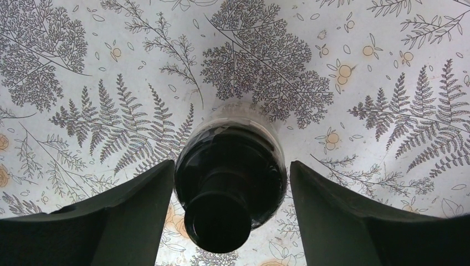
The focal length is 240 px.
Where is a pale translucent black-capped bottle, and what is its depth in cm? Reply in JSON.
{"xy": [230, 175], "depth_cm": 9.6}
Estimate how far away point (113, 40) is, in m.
0.211
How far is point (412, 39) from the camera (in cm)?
19.4
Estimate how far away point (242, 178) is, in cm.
9.9
